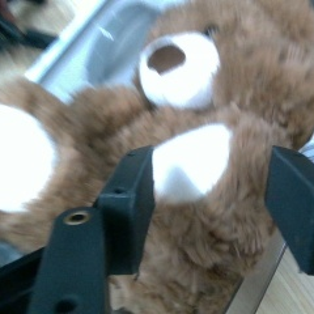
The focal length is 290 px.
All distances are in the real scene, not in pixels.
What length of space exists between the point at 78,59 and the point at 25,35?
6.3 centimetres

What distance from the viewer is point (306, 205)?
0.239ft

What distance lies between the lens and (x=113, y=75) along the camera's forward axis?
0.334 m

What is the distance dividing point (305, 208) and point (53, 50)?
364 mm

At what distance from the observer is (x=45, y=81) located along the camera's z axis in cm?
35.0

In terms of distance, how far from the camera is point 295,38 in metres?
0.175

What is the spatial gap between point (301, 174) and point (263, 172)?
0.213 ft

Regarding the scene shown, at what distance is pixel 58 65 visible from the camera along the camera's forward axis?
14.04 inches

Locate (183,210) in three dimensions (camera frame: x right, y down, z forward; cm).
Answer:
(1.4, 2.7, 14.3)

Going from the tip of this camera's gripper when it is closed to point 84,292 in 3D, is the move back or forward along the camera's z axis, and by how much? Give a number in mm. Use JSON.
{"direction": "back", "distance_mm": 62}

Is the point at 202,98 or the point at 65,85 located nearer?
the point at 202,98

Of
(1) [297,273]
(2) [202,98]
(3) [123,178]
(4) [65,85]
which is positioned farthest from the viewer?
(4) [65,85]

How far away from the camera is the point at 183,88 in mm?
174

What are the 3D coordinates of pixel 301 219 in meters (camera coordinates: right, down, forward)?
(0.040, 0.017, 0.076)

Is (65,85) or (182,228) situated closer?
(182,228)

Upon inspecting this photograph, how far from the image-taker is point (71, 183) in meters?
0.129

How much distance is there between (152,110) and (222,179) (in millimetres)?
78

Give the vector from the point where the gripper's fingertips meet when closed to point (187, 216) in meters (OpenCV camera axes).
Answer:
(-0.004, 0.023, 0.030)

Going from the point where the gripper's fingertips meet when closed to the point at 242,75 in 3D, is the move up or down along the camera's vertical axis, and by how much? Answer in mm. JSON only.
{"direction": "up", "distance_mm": 54}

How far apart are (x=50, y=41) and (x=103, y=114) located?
0.230 metres

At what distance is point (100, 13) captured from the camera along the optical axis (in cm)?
38.3

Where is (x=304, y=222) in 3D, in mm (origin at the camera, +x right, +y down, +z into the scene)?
(40, 18, 74)

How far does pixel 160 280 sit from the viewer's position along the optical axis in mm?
143

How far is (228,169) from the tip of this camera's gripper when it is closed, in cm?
3.5

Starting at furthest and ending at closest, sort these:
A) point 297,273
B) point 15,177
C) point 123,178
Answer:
point 297,273
point 15,177
point 123,178

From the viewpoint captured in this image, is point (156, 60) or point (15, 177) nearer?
point (15, 177)
